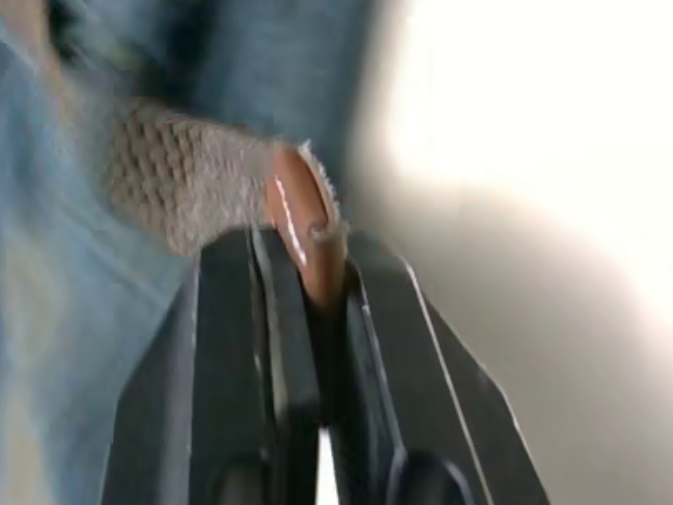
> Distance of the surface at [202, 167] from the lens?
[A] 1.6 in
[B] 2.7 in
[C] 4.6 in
C
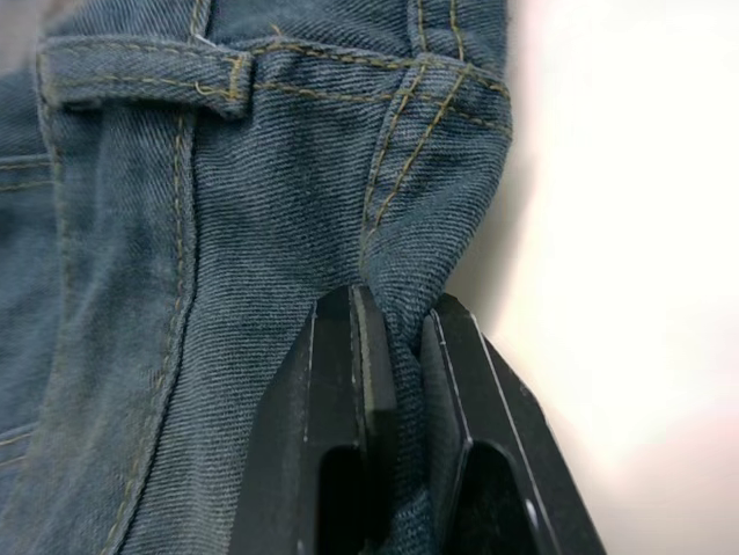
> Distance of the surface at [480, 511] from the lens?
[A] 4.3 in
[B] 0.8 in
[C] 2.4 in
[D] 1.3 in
C
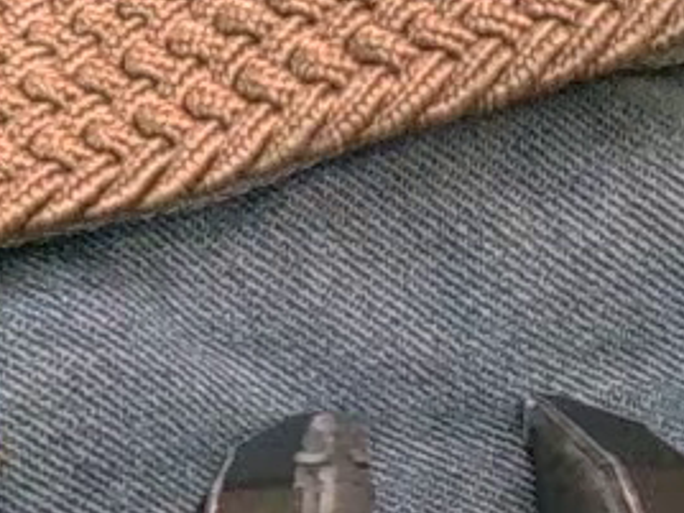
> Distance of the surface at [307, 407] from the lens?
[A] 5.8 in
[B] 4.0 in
B
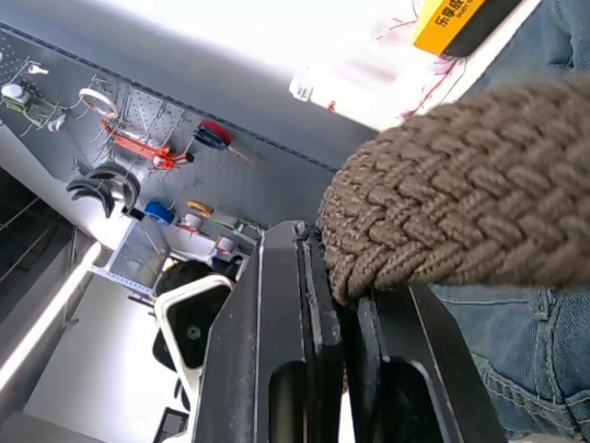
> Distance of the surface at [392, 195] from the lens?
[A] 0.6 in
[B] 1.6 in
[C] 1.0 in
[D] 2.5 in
D
